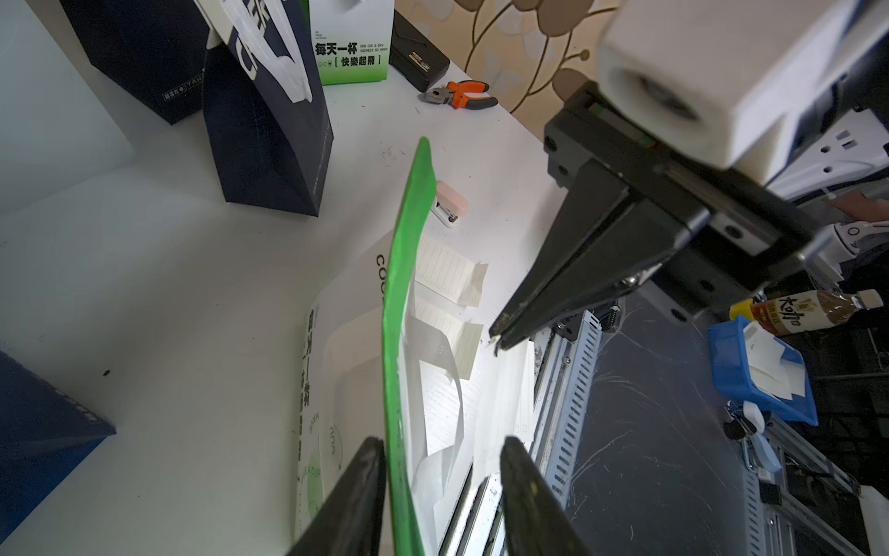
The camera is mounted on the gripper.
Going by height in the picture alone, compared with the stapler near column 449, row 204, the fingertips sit lower.
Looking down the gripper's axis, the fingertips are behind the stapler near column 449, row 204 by 40.2 cm.
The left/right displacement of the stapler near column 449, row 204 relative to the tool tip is 1.0 cm right.
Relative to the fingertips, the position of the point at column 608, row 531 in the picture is lower.
